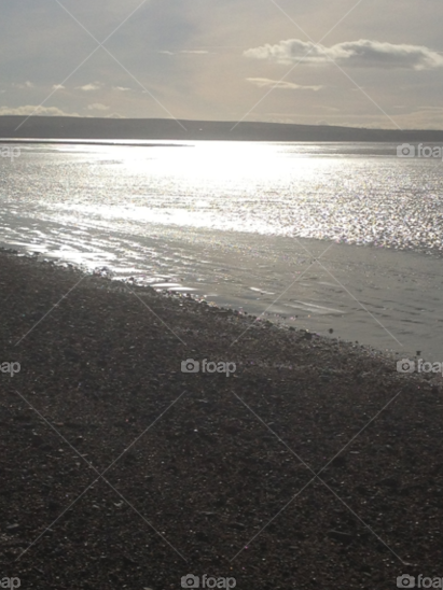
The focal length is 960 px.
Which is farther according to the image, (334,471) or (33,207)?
(33,207)

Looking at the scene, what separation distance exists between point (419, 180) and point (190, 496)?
50.0 metres

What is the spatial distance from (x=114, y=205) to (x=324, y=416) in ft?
94.6

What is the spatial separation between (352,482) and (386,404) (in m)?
2.45

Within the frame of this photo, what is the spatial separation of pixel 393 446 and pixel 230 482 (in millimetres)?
1957

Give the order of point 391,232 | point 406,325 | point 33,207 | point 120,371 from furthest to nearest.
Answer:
1. point 33,207
2. point 391,232
3. point 406,325
4. point 120,371

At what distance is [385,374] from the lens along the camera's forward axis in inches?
469

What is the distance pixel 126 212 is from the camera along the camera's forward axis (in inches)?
1363

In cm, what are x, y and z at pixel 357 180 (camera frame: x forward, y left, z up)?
(5823, -815, 690)

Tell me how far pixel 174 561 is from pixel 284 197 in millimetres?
38179

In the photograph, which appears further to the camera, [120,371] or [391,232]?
[391,232]

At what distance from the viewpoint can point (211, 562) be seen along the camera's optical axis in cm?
649

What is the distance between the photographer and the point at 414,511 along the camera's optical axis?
7576 mm

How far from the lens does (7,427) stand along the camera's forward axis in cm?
866

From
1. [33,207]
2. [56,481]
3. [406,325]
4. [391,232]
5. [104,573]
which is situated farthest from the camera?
[33,207]

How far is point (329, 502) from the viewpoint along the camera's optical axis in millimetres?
7705

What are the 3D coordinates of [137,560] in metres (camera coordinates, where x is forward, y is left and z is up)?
(6.41, 0.57, -1.78)

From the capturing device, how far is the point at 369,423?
974cm

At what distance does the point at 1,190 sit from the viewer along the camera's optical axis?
44.6 metres

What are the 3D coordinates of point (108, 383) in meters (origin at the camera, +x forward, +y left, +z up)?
(10.46, 1.24, -0.97)

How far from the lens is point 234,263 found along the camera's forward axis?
22.7 meters

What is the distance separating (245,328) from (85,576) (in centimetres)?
818

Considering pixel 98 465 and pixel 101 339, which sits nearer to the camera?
pixel 98 465
